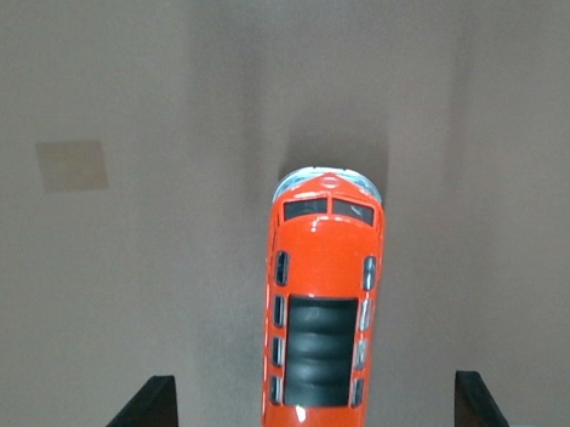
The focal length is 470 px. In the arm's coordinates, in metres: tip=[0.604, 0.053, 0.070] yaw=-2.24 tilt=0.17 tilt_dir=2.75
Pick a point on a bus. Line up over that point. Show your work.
Bus: at (320, 322)
Going straight down, the gripper lands at: (319, 346)
Error right in the picture ≈ 0.001 m
Error up in the picture ≈ 0.011 m
Picture right, in the arm's axes = (cos(yaw), sin(yaw)) = (cos(-2.24), sin(-2.24)) = (-0.620, -0.784)
Picture up, in the arm's axes = (-sin(yaw), cos(yaw)) = (0.784, -0.620)
Move = error right × picture right + error up × picture up = 0.001 × (-0.620, -0.784) + 0.011 × (0.784, -0.620) = (0.008, -0.008) m
New position = tip + move = (0.604, 0.053) + (0.008, -0.008) = (0.612, 0.045) m
Length of the move = √(0.008² + (-0.008)²) = 0.011 m
Already lined up (within 0.02 m)? 0.011 < 0.02, so yes
